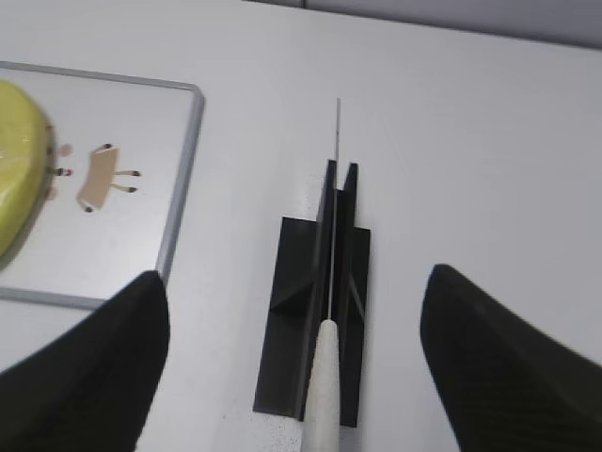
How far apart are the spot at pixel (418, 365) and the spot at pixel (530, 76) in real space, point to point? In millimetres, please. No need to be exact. 318 millimetres.
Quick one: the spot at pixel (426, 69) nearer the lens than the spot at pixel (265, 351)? No.
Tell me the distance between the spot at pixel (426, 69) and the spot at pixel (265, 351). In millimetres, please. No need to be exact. 319 millimetres.
